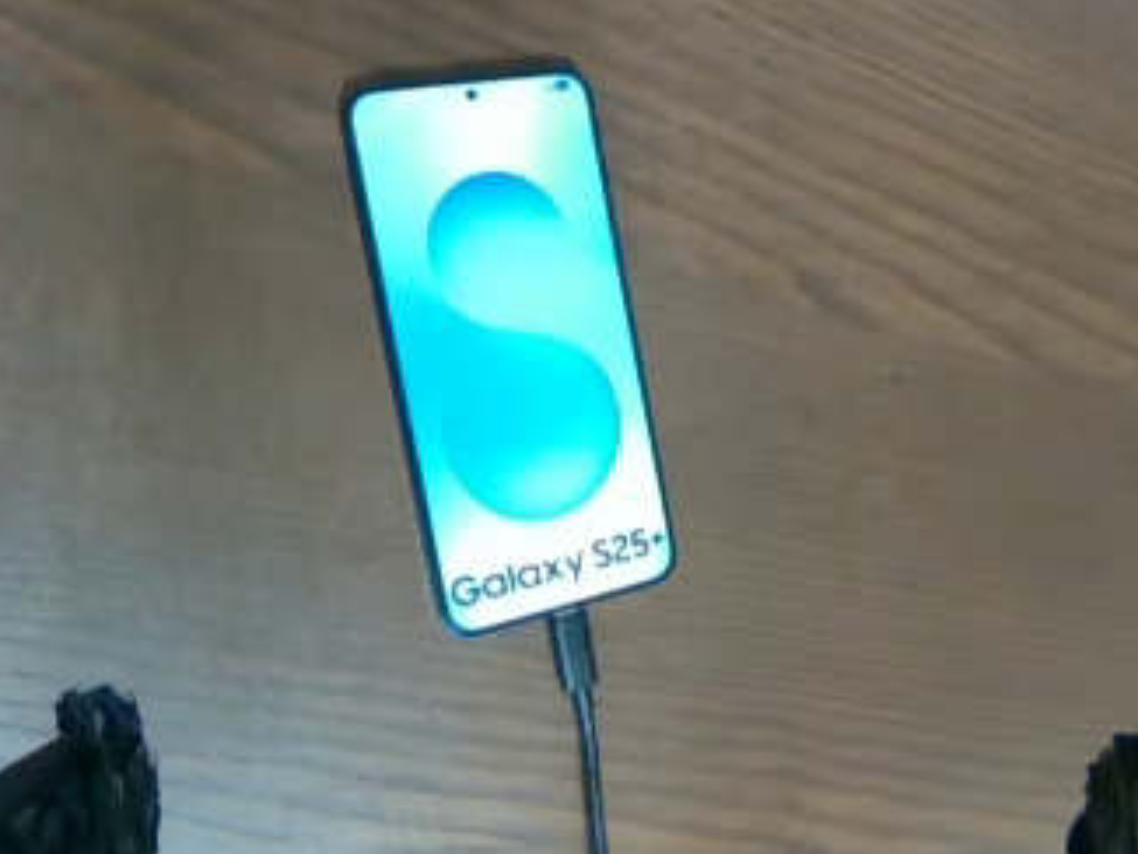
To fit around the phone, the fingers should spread 3 in.
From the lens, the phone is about 13 in away.
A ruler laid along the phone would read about 6 in.
